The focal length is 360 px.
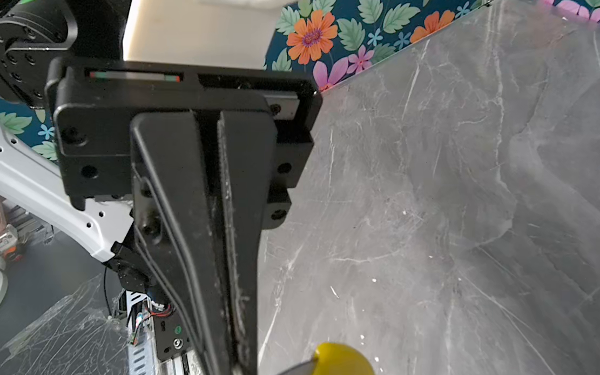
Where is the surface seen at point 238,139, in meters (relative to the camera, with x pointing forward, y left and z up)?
(0.119, 0.020, 0.015)

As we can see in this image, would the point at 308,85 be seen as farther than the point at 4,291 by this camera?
No

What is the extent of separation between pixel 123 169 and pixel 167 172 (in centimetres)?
3.5

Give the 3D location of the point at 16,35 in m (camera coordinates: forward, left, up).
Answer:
(0.178, 0.154, 0.078)

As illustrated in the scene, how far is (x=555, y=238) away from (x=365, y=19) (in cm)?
50.0

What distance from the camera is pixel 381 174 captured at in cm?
58.1

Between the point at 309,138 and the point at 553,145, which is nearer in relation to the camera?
the point at 309,138

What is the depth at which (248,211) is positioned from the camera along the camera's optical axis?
113 mm

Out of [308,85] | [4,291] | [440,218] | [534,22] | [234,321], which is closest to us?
[234,321]

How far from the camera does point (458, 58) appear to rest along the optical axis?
699 millimetres

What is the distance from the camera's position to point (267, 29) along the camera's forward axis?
12.6 cm

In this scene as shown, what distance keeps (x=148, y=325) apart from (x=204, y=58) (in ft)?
1.55

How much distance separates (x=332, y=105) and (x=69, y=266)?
1.860 feet

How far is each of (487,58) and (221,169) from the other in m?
0.68

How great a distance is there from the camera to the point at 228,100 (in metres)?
0.13

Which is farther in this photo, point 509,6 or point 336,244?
point 509,6

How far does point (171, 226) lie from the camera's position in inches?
4.00

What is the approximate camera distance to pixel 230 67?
137mm

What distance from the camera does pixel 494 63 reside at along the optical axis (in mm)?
669

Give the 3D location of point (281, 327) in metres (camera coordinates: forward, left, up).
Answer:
(0.463, 0.025, -0.168)

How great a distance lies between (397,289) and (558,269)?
0.536ft

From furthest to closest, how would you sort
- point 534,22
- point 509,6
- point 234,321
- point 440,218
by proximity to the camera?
point 509,6, point 534,22, point 440,218, point 234,321

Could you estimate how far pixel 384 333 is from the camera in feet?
1.43
